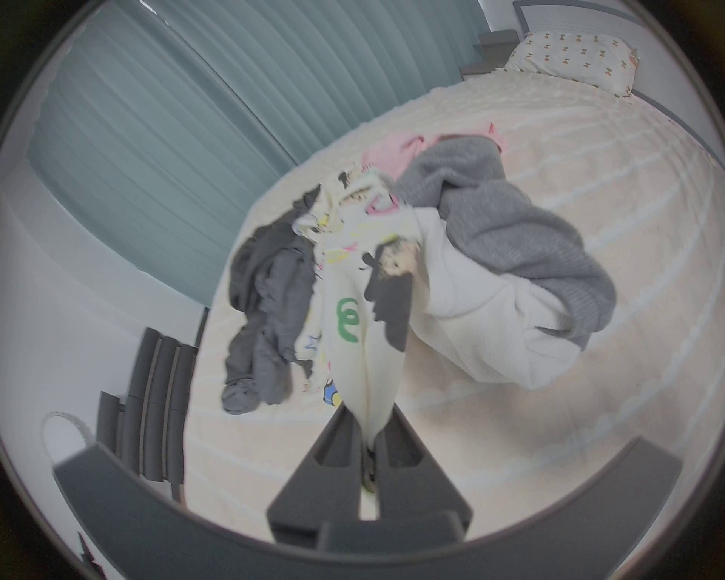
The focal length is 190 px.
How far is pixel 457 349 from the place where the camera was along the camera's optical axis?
147mm

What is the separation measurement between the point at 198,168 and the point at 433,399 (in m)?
1.604

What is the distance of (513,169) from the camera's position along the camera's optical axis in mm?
221

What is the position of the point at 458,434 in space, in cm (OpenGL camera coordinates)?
(8.1, -12.0, -13.0)

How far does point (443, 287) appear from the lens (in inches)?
5.99

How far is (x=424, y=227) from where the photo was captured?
0.545ft

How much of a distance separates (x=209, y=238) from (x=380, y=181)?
168.0cm

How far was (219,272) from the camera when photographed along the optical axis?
61.45 inches

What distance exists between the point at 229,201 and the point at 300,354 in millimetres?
1438

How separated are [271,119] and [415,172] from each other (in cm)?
120.7

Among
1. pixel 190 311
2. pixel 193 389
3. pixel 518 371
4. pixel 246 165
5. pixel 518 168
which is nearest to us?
pixel 518 371

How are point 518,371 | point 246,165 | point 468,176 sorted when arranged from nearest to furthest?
1. point 518,371
2. point 468,176
3. point 246,165

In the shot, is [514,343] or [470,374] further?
[470,374]

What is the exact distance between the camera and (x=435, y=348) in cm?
16.8

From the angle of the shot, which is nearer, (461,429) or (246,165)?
(461,429)

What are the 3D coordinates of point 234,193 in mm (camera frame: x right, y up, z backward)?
(-872, 664, -1103)

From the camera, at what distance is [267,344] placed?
238 mm

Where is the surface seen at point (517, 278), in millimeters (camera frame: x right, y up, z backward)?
(121, 9, -127)

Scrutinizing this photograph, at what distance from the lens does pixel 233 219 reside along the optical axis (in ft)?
4.099

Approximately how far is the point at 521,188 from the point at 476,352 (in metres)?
0.236

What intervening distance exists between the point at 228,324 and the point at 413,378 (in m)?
0.470

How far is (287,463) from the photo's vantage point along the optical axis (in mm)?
185

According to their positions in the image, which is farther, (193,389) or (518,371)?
(193,389)
